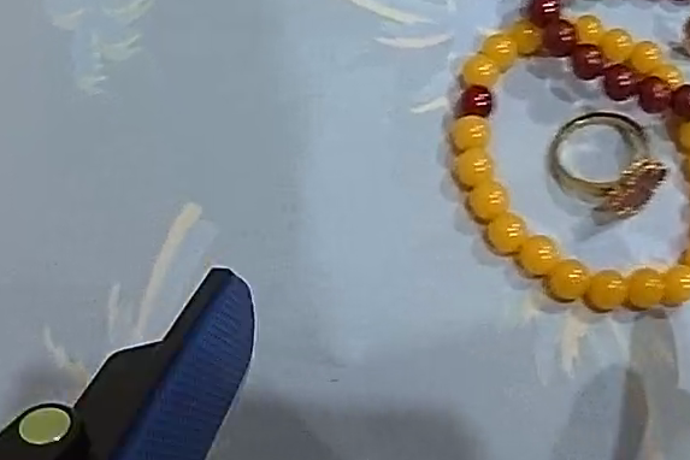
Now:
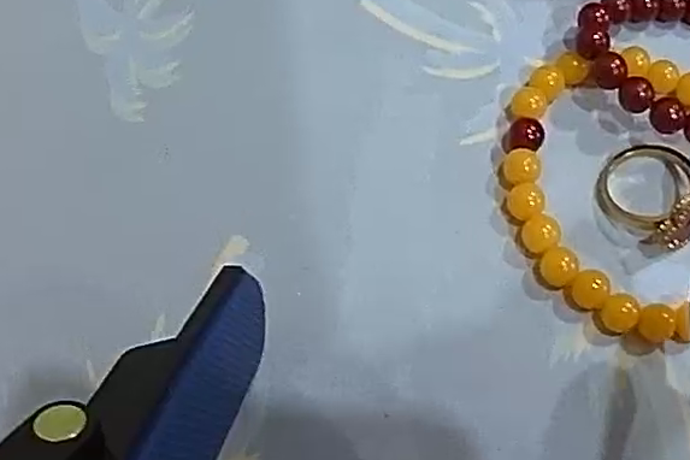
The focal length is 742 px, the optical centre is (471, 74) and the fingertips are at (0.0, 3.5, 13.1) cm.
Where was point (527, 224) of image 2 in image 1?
[475, 191]
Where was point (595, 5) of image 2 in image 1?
out of view
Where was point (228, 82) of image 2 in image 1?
[186, 56]
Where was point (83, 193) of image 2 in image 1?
[46, 168]
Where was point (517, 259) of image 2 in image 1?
[466, 226]
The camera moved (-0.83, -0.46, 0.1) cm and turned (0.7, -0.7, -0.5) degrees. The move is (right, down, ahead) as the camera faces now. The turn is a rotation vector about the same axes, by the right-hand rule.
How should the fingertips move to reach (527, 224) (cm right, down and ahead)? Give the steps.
Match in image 1: (475, 191)
Lens distortion: small
With the camera's turn undone = (475, 191) rotated by (-0.7, 0.7, 0.5) degrees = (483, 200)
Shift in x = 483 - 527 = -44 px
Pixels from centre = 483 - 471 = 12 px
Depth = (focal length * move right - pixels from centre * move ahead) / shift = (742 * (-0.83) - 12 * 0.1) / (-44) = (-615.86 - 1.2) / (-44) = -617.06 / (-44) = 14.0 cm
Right of the camera = (x - centre x) * depth / focal length = (527 - 471) * 14.0 / 742 = 1.1 cm
Down from the camera = (y - centre y) * depth / focal length = (224 - 74) * 14.0 / 742 = 2.8 cm
From the fingertips = (right, down, depth) - fingertips = (1.1, 2.8, 14.0) - (0.0, 3.5, 13.1) = (1.1, -0.7, 0.9) cm
Would closing now pinch that exact spot? maybe
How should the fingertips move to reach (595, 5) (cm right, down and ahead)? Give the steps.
Match in image 1: out of view, so can't triangulate
Estimated depth: about 16.7 cm
Right of the camera = (x - centre x) * depth / focal length = (595 - 471) * 16.7 / 742 = 2.8 cm
Down from the camera = (y - centre y) * depth / focal length = (5 - 74) * 16.7 / 742 = -1.6 cm
From the fingertips = (right, down, depth) - fingertips = (2.8, -1.6, 16.7) - (0.0, 3.5, 13.1) = (2.8, -5.1, 3.6) cm
Would closing now pinch that exact spot? no
